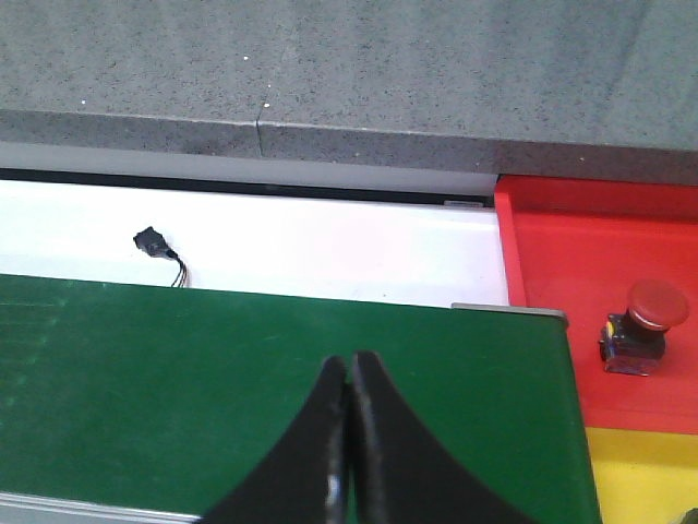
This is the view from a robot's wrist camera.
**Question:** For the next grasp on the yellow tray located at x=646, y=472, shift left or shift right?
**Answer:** right

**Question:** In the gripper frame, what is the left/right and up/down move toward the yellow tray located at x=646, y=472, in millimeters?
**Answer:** right 196 mm; down 192 mm

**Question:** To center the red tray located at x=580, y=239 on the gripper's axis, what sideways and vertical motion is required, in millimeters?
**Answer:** right 215 mm; down 93 mm

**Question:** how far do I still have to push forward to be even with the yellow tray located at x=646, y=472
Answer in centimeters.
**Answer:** 18.1 cm

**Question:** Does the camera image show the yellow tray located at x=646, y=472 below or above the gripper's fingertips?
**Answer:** below

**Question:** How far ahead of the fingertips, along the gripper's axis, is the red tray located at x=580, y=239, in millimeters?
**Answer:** 365 mm

